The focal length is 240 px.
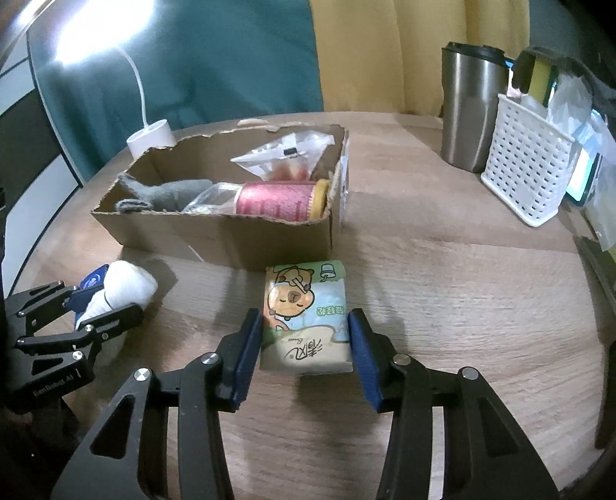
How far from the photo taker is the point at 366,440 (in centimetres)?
10.0

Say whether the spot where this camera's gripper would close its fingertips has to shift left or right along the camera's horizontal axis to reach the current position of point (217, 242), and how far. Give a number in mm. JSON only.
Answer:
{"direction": "left", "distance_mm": 63}

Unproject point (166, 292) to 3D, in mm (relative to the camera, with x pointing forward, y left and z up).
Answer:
(183, 125, -36)

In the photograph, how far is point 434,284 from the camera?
0.517 feet

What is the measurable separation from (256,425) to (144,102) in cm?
50.1

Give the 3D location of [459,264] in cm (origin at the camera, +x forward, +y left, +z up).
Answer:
(16.5, -12.5, -1.0)

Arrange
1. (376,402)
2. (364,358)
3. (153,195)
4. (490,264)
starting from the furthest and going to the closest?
1. (153,195)
2. (490,264)
3. (364,358)
4. (376,402)

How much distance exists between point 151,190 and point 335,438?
245 millimetres

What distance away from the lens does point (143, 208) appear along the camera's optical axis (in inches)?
6.03

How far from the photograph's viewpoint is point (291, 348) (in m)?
0.109

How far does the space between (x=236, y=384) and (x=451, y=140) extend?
1.072ft

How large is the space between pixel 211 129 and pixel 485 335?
0.571 m

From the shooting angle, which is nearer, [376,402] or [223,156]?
[376,402]

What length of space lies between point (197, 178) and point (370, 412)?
0.990 feet

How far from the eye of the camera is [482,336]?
124 mm

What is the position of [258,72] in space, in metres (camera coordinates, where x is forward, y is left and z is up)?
(0.370, 0.094, 0.360)

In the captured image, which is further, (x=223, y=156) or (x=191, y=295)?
(x=223, y=156)

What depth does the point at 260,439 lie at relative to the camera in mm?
107

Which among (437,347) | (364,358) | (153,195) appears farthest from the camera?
(153,195)

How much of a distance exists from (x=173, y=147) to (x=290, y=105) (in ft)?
0.967

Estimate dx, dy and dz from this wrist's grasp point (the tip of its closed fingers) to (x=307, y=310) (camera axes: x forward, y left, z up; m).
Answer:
(-0.009, 0.001, 0.006)

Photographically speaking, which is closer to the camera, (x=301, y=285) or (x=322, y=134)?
(x=301, y=285)

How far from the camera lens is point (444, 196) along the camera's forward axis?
0.218 m

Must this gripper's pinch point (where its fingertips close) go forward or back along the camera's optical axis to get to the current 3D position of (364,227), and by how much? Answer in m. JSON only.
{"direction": "forward", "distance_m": 0.075}

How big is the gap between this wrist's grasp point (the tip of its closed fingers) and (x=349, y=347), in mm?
31

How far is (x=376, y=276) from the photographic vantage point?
0.170 metres

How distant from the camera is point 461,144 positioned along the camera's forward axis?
0.226 metres
